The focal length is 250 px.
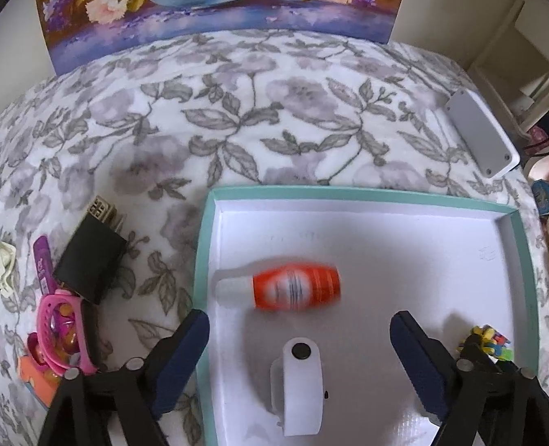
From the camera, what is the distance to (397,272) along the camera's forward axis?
0.554 feet

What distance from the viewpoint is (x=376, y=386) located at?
0.449ft

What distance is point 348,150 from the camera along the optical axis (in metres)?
0.210

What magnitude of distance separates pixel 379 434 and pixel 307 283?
0.131 metres

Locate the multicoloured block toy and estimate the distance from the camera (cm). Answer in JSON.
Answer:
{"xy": [489, 340], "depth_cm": 11.7}

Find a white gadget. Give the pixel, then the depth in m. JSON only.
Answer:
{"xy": [298, 382], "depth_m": 0.101}

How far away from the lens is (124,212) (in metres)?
0.180

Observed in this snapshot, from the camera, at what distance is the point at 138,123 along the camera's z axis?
21.5 centimetres

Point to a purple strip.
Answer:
(42, 257)

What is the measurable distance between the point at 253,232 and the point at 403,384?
15.9cm

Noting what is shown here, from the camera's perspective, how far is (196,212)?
0.183m

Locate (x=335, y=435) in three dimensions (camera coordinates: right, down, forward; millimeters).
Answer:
(39, 146, 123)

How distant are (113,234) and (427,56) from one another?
517mm

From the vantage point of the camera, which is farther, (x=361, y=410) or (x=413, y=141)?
(x=413, y=141)

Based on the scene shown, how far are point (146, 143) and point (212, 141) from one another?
0.065 metres

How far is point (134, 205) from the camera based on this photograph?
18.2 cm

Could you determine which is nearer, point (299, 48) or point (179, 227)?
point (179, 227)

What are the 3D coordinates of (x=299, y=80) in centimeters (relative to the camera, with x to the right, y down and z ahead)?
(2.4, -15.7, 24.3)

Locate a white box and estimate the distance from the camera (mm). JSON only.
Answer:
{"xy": [481, 138], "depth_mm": 208}

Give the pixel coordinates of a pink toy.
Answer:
(61, 331)

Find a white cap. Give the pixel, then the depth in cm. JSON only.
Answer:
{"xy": [236, 292], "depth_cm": 14.4}

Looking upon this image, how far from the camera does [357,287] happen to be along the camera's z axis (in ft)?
0.537

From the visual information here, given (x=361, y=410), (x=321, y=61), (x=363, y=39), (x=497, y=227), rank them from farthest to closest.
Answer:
(x=363, y=39)
(x=321, y=61)
(x=497, y=227)
(x=361, y=410)
